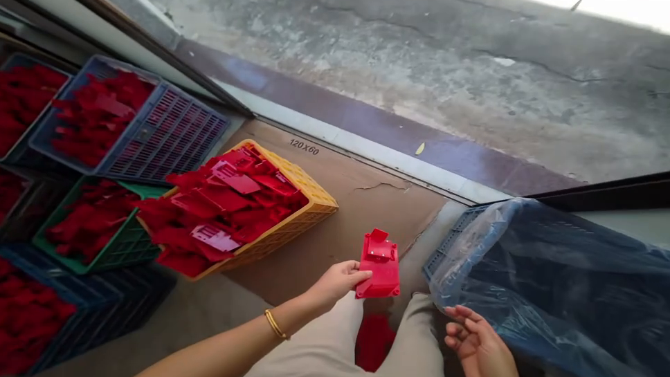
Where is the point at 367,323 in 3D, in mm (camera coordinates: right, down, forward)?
(174, 965, 1065)

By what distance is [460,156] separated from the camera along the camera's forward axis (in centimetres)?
114.1

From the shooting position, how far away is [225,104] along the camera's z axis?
1478 mm

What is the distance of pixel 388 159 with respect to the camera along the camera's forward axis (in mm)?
1226

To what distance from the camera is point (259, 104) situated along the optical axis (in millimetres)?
1543

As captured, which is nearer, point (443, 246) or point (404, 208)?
point (443, 246)

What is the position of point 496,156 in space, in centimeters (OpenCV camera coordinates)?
(89.1, -23.7, 110.0)

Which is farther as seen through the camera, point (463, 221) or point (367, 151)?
point (367, 151)

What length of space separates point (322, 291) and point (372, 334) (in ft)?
3.46

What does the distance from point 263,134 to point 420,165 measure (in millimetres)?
993

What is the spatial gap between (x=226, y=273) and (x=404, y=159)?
4.818 ft

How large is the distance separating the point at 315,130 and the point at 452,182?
0.91 meters

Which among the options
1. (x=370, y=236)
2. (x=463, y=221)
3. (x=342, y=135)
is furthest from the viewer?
(x=342, y=135)

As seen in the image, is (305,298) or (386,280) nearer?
(305,298)

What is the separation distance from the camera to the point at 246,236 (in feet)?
2.91

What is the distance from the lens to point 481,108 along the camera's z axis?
1.20 m

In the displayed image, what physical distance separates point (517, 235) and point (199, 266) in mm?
1350

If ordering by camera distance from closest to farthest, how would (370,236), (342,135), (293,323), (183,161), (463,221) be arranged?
(293,323), (370,236), (463,221), (342,135), (183,161)

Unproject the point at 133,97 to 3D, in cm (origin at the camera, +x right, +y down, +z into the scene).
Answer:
(-94.2, -56.8, 122.9)

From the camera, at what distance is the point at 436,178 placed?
113.2cm

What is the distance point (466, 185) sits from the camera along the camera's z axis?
1.12 m

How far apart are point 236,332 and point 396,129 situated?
4.247 ft

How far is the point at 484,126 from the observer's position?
120.1 cm
